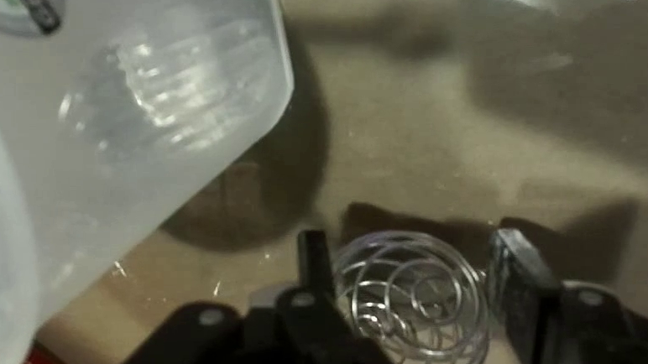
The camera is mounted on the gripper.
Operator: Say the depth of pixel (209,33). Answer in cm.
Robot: 15.0 cm
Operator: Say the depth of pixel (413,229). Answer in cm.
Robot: 19.5 cm
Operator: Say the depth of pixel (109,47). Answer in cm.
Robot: 11.5 cm
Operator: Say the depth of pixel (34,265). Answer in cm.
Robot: 9.2 cm
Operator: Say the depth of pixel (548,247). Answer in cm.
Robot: 17.9 cm
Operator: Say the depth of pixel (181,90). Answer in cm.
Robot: 13.7 cm
